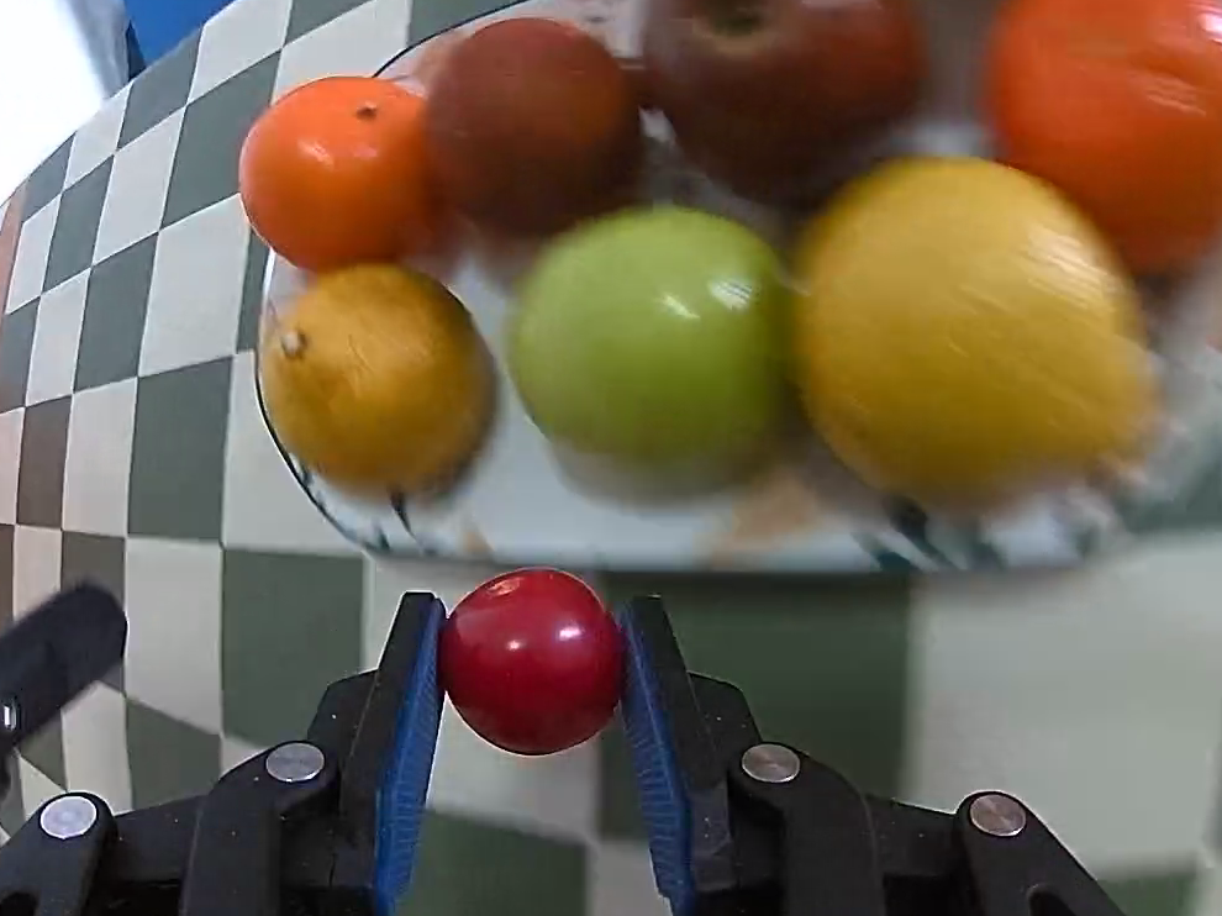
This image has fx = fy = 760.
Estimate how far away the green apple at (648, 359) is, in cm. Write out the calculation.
Real size ~ 5.0 cm
Edge pixels: (648, 208), (648, 467)
Apparent size = 467 - 208 = 259 px
Depth = focal length * real size / apparent size = 760 * 5.0 / 259 = 14.7 cm
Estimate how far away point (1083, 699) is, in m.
0.12
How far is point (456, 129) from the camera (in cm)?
16.8
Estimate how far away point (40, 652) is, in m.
0.11
